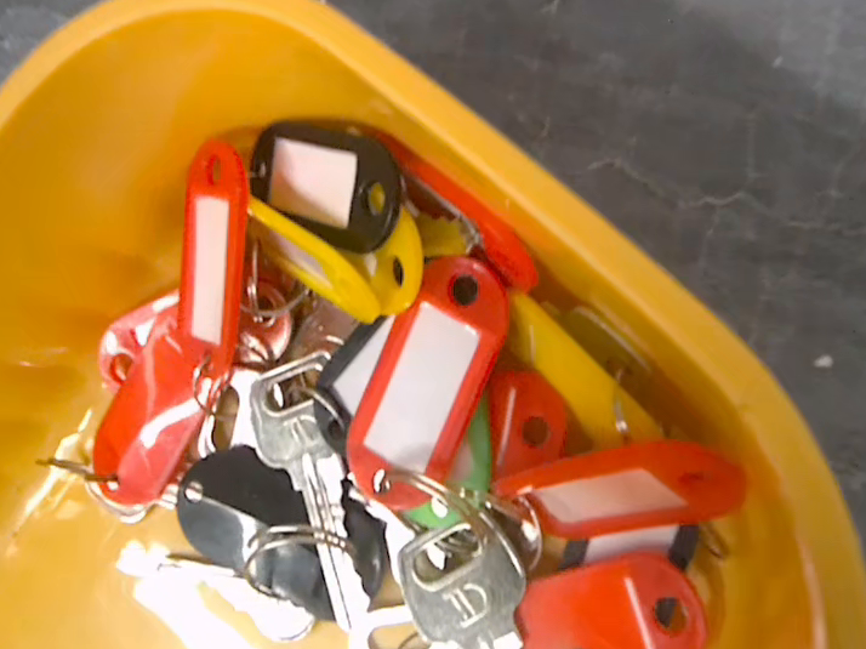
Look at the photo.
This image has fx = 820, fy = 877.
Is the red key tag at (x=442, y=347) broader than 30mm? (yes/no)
No

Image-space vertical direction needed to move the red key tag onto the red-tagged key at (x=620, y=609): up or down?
down

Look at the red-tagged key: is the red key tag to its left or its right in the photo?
left

